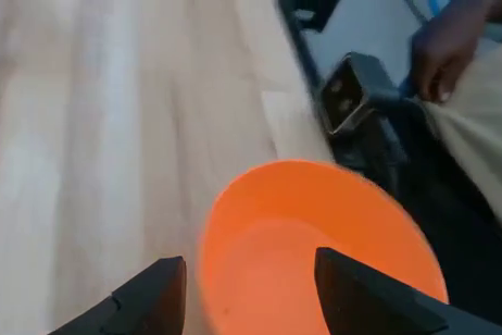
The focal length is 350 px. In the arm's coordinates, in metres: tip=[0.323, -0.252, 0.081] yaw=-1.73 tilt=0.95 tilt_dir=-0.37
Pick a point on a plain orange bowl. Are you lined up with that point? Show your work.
Plain orange bowl: at (300, 206)
Spot straight below the gripper: (180, 333)
Offset right in the picture ~ 0.067 m
Offset up in the picture ~ 0.075 m
Picture right, in the arm's axes = (cos(yaw), sin(yaw)) = (cos(-1.73), sin(-1.73)) = (-0.159, -0.987)
Picture up, in the arm's axes = (-sin(yaw), cos(yaw)) = (0.987, -0.159)
Move = offset right * picture right + offset up * picture up = 0.067 * (-0.159, -0.987) + 0.075 * (0.987, -0.159) = (0.063, -0.078) m
New position = tip + move = (0.323, -0.252) + (0.063, -0.078) = (0.386, -0.330) m
Distance to move = sqrt(0.063**2 + (-0.078)**2) = 0.100 m
Lined up (within 0.02 m)? 0.100 >= 0.02, so no
